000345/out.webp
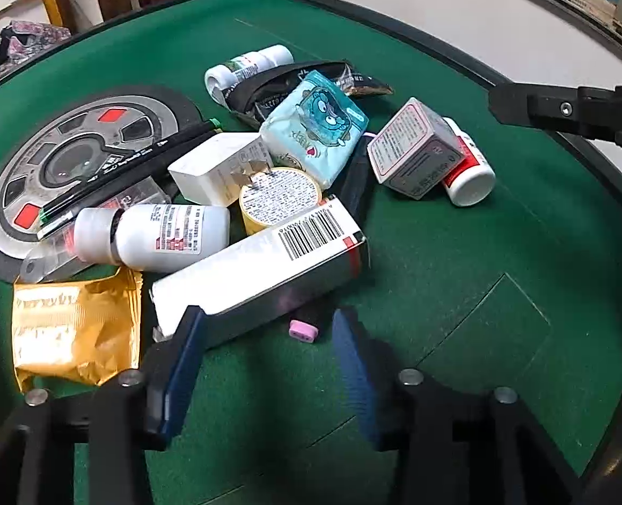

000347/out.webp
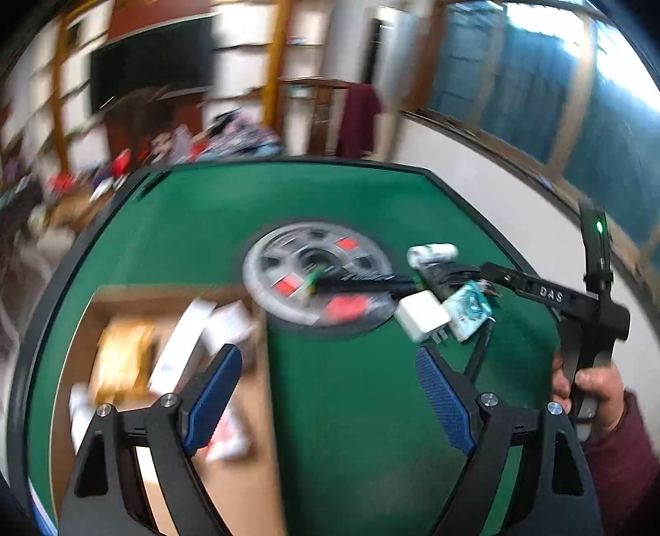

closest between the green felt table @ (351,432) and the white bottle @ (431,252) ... the green felt table
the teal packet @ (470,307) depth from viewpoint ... 27.8 centimeters
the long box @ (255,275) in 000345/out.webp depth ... 13.8 centimeters
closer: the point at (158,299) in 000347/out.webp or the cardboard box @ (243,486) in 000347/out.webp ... the cardboard box @ (243,486) in 000347/out.webp
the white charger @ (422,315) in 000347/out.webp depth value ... 26.4 centimeters
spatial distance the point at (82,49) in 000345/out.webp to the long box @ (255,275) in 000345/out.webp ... 51.8 centimeters
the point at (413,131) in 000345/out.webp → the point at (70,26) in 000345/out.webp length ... 217.8 centimeters
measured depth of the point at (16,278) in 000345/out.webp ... 15.4 centimeters
